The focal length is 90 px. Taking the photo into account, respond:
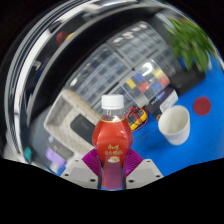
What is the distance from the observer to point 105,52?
32.2 cm

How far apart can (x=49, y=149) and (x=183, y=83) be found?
87.6 cm

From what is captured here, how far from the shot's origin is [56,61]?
0.23m

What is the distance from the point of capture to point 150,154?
24.0 cm

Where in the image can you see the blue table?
(190,150)

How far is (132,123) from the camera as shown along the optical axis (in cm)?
36.5

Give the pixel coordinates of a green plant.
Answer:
(188, 42)

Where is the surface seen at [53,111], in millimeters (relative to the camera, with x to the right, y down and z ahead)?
(-285, 0, 351)

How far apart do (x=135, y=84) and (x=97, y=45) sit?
0.36 m

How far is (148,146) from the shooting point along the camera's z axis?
270mm

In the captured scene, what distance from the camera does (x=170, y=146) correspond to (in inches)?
7.93

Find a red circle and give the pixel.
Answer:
(203, 105)

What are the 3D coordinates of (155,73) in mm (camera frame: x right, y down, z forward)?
(185, -164, 318)

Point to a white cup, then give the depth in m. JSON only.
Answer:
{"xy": [174, 124], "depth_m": 0.215}

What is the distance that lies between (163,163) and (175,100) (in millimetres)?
253

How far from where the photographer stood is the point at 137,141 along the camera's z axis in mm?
330

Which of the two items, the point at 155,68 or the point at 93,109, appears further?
the point at 93,109

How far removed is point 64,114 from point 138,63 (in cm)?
44.8

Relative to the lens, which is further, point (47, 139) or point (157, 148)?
point (47, 139)

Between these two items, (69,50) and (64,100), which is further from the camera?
(64,100)

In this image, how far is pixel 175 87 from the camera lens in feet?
0.90
